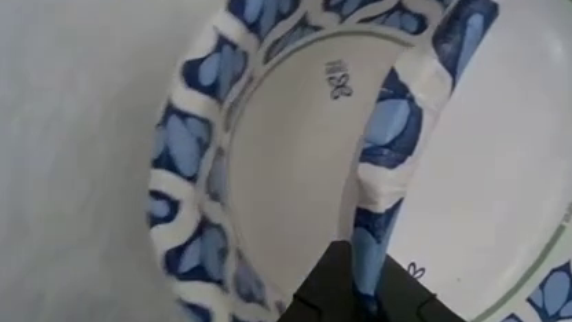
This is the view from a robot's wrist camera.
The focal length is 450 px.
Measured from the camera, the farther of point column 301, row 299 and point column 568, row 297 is point column 568, row 297.
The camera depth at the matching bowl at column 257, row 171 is 15 centimeters.
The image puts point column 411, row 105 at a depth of 8 centimeters.
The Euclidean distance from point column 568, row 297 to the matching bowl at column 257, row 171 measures 13 centimeters.
